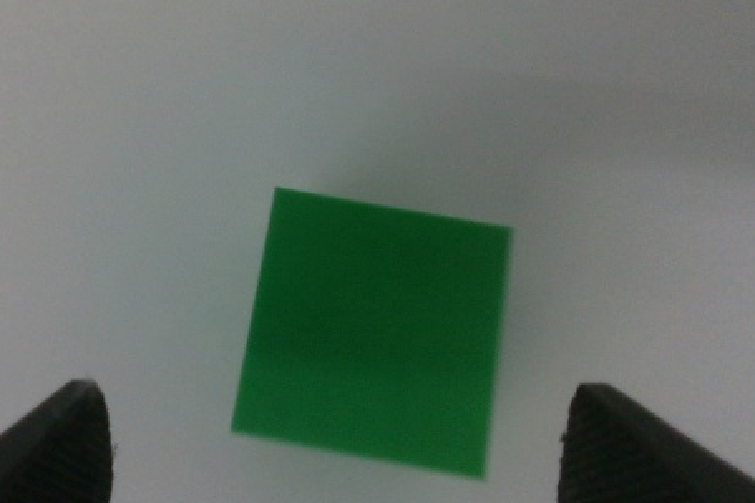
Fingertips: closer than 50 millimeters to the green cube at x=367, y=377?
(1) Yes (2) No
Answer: 1
